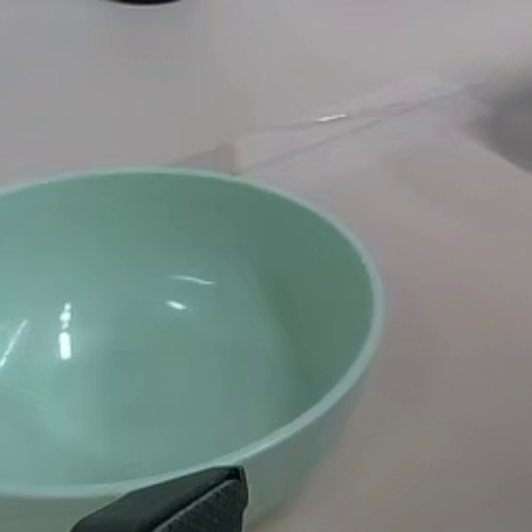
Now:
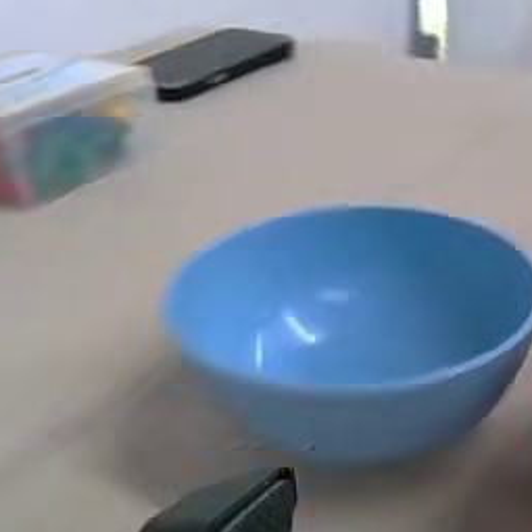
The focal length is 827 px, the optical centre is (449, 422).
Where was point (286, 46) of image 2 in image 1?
out of view
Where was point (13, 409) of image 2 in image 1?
[385, 96]
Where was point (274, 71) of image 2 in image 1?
out of view
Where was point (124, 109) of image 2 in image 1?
out of view
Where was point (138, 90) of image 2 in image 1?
out of view
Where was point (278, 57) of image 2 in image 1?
out of view
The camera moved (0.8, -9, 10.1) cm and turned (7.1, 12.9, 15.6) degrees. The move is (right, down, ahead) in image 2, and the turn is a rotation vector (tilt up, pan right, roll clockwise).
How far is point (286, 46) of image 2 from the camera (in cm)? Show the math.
In image 1: out of view, so can't triangulate
Depth: about 78.3 cm
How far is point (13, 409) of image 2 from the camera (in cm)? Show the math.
In image 1: (385, 96)
Lens distortion: too large to triangulate
Depth: about 34.5 cm
